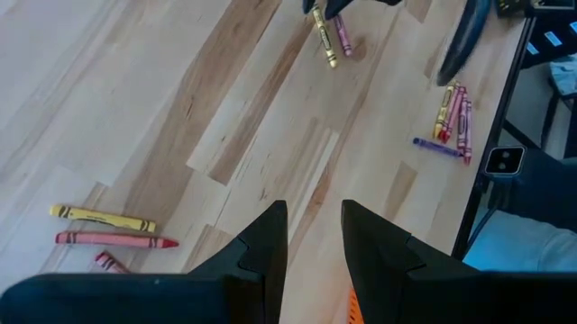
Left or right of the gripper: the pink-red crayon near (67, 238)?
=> left
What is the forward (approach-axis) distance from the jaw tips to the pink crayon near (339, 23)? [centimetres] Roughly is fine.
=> 29 cm
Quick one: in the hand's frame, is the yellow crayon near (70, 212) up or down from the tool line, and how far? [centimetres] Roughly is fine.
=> 6 cm down
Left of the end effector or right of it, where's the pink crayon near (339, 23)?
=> right
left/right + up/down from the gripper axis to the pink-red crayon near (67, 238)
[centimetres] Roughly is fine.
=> 19 cm left and 8 cm down
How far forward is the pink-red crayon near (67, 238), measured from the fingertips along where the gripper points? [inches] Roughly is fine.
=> 4 in
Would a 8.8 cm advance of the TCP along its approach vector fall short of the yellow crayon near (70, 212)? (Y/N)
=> Y
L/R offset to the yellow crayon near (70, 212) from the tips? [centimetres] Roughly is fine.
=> 19 cm left
